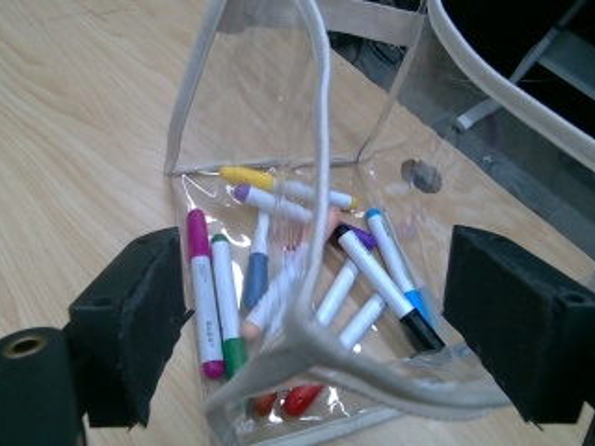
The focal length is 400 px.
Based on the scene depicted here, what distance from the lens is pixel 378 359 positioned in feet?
1.040

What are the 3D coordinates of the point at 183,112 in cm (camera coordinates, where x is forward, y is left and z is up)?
(28.2, 8.1, 7.8)

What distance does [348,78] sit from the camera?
1.735 ft

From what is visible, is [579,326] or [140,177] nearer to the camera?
[579,326]

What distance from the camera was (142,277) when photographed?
0.242ft

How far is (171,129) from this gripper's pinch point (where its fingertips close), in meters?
0.223

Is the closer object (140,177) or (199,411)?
(199,411)

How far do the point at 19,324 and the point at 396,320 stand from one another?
11.03 inches

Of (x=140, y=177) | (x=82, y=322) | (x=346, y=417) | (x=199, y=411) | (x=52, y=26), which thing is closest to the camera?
(x=82, y=322)

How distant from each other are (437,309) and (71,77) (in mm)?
417

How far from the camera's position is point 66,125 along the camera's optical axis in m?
0.359

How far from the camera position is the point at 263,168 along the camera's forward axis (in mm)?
395

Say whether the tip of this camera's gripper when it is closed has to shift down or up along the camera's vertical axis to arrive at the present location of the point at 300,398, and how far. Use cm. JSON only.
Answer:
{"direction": "down", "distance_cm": 11.0}

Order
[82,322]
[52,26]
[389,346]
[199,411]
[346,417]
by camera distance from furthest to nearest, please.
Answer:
[52,26]
[389,346]
[346,417]
[199,411]
[82,322]

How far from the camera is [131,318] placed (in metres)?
0.066

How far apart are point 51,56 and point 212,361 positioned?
357 mm

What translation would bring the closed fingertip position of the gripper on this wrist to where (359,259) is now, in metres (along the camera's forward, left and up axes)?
(0.225, -0.047, -0.021)

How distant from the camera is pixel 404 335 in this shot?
33.4 centimetres

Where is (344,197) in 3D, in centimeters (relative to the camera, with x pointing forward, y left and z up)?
(38.4, -4.4, 2.4)

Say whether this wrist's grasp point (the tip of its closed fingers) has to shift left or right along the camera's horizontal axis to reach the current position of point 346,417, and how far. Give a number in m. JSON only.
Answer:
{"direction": "right", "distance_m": 0.031}

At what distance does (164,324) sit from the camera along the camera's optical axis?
8.3cm

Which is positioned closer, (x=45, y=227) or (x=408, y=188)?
(x=45, y=227)

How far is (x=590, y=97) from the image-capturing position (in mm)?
1604

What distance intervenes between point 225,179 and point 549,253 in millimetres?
356

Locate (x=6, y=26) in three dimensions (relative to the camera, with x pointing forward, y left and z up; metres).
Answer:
(0.408, 0.306, 0.207)

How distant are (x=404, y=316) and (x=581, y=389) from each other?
25.3 cm

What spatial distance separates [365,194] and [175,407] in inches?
10.42
